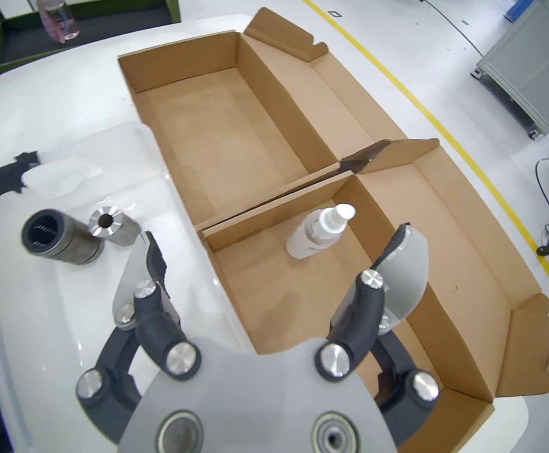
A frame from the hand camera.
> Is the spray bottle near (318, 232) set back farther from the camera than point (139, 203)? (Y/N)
N
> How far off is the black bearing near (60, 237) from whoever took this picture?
7.9 inches
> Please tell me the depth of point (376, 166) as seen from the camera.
11.1 inches
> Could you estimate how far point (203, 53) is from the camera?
13.9 inches
